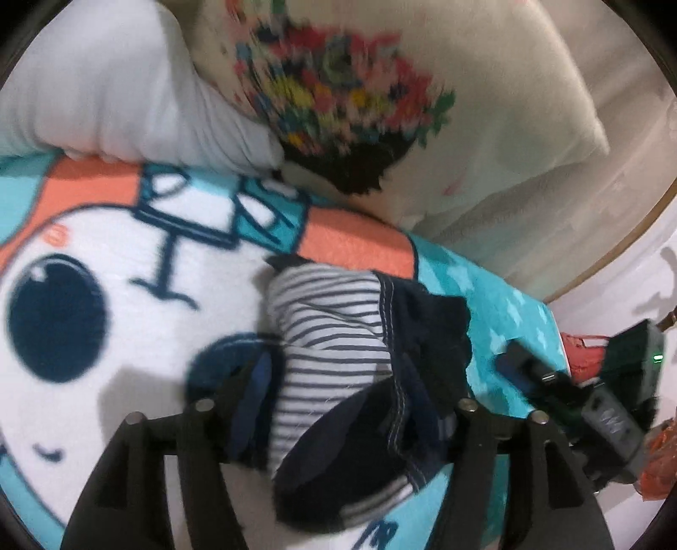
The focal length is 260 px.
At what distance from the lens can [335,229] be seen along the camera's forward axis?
249 millimetres

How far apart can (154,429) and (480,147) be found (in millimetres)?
269

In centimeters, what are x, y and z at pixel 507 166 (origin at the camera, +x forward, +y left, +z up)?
(19.3, -16.5, 11.4)

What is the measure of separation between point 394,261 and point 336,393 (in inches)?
7.08

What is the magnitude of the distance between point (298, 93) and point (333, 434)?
0.701 ft

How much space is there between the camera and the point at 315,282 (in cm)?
14.4

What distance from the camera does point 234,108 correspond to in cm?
17.7

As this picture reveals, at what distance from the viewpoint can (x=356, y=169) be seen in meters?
0.213

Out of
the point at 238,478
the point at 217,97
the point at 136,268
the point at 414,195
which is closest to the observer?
the point at 238,478

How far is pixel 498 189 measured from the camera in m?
0.233

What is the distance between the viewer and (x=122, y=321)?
11.7cm

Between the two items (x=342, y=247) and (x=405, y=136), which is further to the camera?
(x=342, y=247)

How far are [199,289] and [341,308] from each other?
0.315ft

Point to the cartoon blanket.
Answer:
(106, 275)

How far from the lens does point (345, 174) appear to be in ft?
0.730

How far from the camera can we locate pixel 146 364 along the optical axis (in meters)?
0.114

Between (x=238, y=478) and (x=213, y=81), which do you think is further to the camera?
(x=213, y=81)

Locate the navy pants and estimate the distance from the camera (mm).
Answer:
(339, 381), 117 mm

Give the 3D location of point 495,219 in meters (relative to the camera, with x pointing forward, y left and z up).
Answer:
(0.324, -0.234, 0.096)
